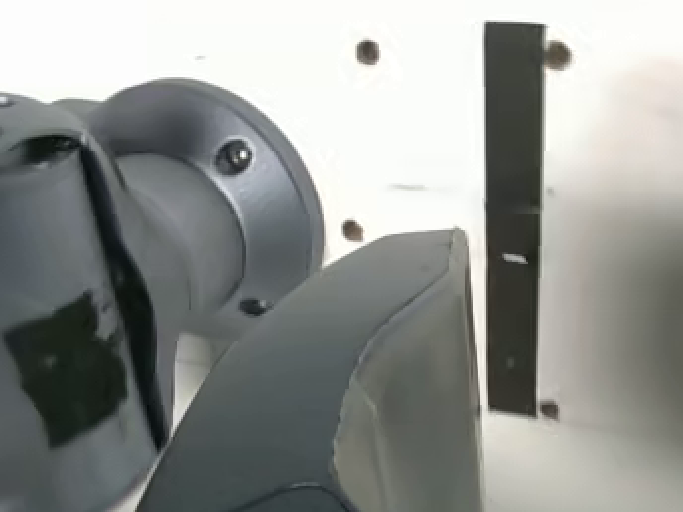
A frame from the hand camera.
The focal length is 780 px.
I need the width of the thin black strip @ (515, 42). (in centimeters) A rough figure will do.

2

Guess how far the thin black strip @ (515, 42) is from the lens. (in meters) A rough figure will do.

0.25

